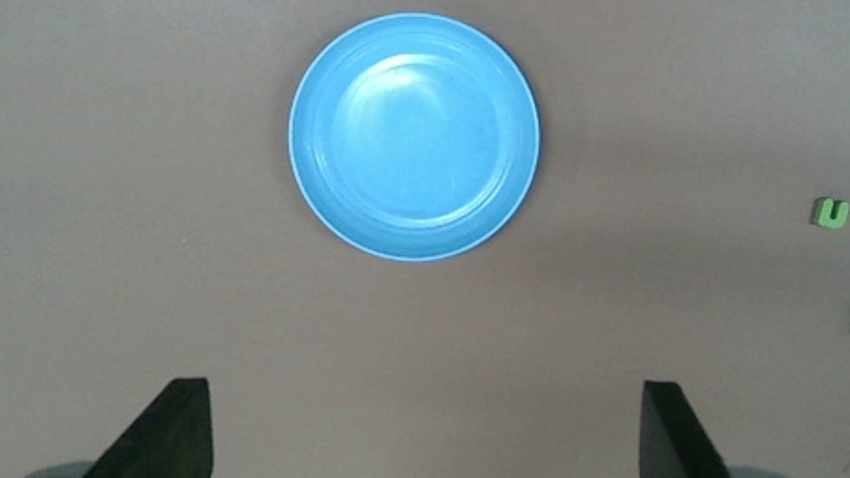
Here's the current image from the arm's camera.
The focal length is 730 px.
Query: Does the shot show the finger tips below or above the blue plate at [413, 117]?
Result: The finger tips appear below the blue plate at [413, 117] in the shot.
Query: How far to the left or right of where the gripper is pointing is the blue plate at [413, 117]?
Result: 0.038 m left, roughly.
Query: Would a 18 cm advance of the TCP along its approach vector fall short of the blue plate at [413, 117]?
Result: Yep.
